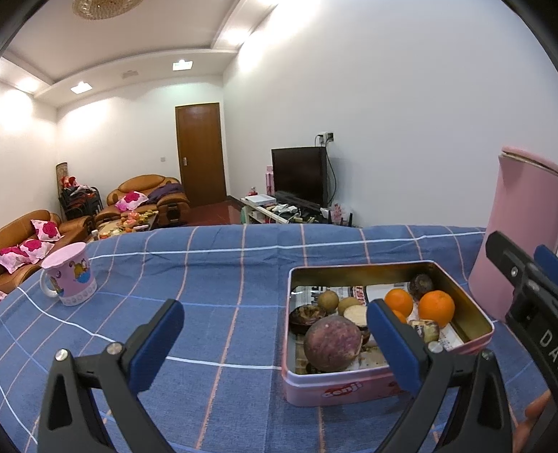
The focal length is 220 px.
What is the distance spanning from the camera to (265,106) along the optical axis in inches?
93.24

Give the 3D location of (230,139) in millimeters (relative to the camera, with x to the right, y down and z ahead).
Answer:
(-881, -1615, 3779)

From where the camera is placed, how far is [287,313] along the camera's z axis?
18.0 cm

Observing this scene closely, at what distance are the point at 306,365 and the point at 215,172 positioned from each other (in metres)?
4.439

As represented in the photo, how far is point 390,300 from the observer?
208 millimetres

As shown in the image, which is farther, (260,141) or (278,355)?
(260,141)

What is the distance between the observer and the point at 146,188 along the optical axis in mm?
3221

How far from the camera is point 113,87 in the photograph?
8.858 feet

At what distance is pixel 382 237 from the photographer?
0.304 meters

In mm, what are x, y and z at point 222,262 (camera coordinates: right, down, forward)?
(-81, 52, 305)

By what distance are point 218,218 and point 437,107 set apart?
10.377 feet

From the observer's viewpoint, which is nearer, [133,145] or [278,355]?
[278,355]

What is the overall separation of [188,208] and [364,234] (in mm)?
3156

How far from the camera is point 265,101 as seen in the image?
2.341 m

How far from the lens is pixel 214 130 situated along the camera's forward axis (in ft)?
13.068

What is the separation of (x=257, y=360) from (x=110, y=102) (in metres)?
4.826

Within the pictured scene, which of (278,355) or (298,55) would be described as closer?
(278,355)

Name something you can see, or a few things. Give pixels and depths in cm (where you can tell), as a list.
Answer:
- pink cartoon mug (69,278)
- pink metal tin (352,388): 11.7 cm
- tall pink electric kettle (521,226)
- big purple round fruit (333,343): 14.6 cm
